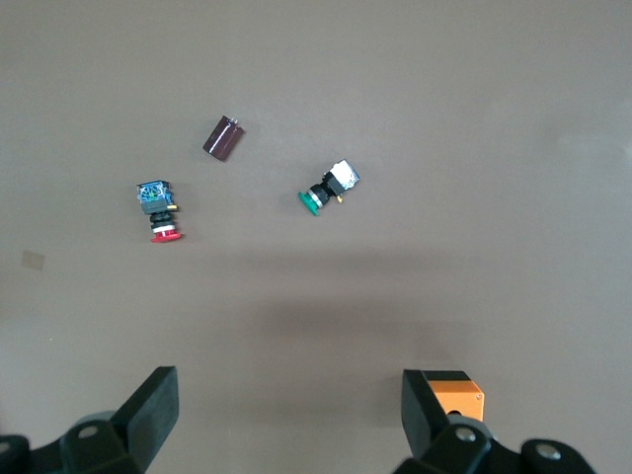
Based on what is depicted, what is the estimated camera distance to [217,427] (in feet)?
1.85

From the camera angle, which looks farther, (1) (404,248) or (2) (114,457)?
(1) (404,248)

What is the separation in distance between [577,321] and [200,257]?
549 mm

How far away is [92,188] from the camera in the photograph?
51.7 cm

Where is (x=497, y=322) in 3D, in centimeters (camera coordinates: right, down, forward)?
(25.8, 12.1, 54.9)

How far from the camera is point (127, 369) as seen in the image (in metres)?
0.55

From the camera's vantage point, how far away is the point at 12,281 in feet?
1.75

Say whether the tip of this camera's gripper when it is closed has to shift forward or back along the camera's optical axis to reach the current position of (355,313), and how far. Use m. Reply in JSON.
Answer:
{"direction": "forward", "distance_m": 0.381}

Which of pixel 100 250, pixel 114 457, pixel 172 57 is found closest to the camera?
pixel 114 457

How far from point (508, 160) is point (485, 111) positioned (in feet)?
0.24

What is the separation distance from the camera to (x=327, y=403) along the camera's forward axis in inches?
22.15

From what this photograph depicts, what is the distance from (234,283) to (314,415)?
0.754 ft

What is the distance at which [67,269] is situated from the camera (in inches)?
20.90

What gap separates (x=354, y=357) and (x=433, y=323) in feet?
0.41

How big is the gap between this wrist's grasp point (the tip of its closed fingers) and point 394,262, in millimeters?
391

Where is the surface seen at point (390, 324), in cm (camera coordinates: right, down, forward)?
(10.3, 12.3, 54.8)

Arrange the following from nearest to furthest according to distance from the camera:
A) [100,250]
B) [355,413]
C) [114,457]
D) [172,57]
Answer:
[114,457] → [172,57] → [100,250] → [355,413]

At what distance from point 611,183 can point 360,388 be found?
457mm

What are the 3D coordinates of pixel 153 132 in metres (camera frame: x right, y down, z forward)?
(-0.221, -0.142, 0.509)

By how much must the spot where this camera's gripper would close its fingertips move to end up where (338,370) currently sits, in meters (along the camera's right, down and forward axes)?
(0.039, 0.133, 0.392)

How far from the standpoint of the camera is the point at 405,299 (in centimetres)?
54.3

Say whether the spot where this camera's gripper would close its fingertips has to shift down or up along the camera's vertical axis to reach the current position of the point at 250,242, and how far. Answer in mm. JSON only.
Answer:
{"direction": "up", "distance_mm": 54}

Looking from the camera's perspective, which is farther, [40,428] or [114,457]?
[40,428]

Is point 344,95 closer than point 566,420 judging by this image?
Yes

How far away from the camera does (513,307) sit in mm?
547

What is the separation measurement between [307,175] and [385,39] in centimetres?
20.3

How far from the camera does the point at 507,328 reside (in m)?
0.55
